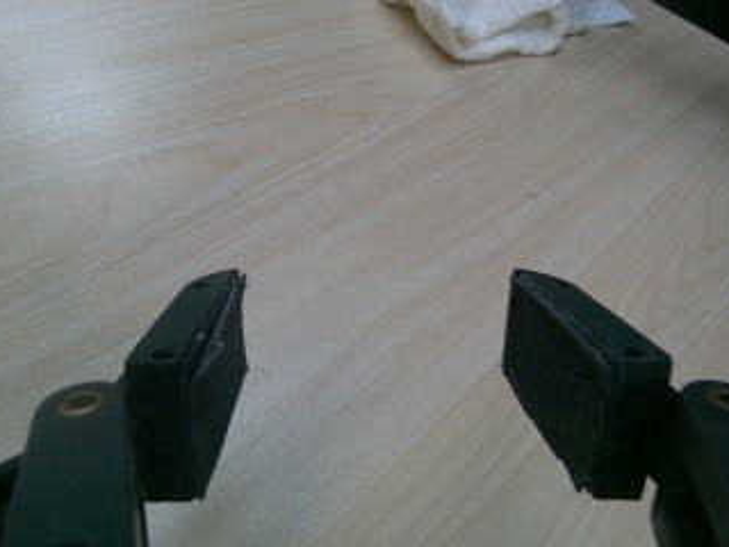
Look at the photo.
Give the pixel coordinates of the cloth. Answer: (493, 26)
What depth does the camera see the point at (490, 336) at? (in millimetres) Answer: Roughly 198 mm.
